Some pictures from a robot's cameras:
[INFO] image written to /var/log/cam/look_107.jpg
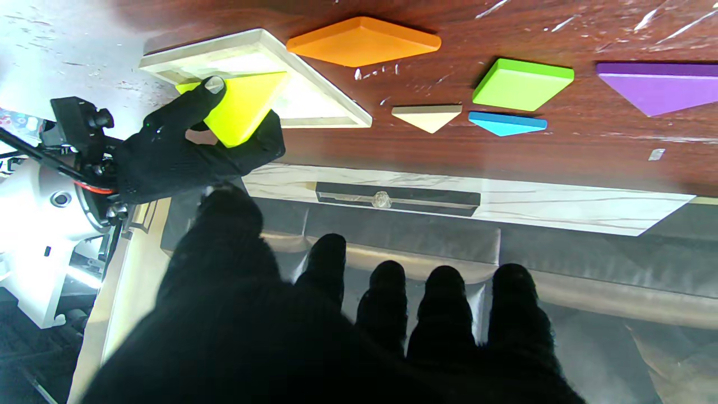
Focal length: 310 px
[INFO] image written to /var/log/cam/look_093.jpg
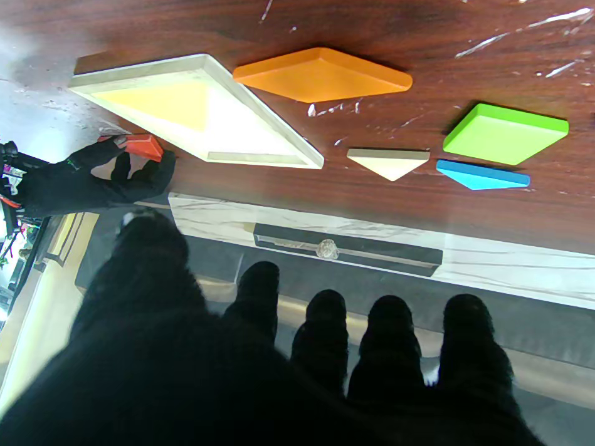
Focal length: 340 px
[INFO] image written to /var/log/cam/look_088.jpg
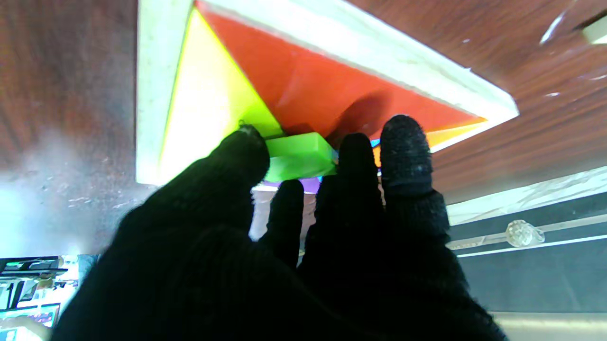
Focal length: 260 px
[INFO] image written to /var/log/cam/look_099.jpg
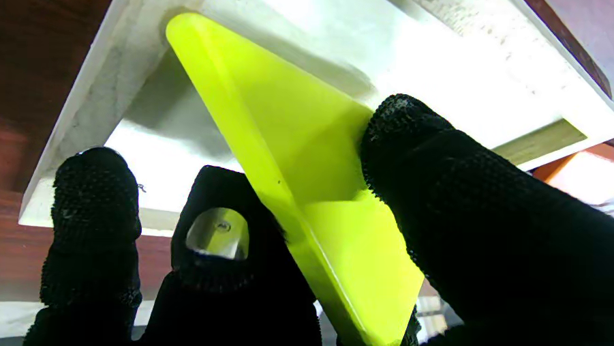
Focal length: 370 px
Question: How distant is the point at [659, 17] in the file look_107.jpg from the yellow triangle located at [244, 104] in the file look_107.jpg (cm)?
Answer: 26.2

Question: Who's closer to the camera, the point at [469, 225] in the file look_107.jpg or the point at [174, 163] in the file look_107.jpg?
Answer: point at [174, 163] in the file look_107.jpg

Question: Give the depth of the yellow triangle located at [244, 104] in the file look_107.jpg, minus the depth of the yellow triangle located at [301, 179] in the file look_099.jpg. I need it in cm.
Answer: 17.4

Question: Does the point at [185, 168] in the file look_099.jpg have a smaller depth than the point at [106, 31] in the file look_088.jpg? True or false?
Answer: false

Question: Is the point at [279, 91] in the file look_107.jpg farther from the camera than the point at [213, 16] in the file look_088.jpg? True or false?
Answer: true

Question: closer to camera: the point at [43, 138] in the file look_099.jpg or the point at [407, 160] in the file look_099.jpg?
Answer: point at [407, 160] in the file look_099.jpg

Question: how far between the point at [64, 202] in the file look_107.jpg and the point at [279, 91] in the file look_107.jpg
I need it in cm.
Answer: 19.1

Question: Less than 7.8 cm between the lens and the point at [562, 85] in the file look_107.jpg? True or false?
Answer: false

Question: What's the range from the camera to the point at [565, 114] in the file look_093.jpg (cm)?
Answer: 17.2

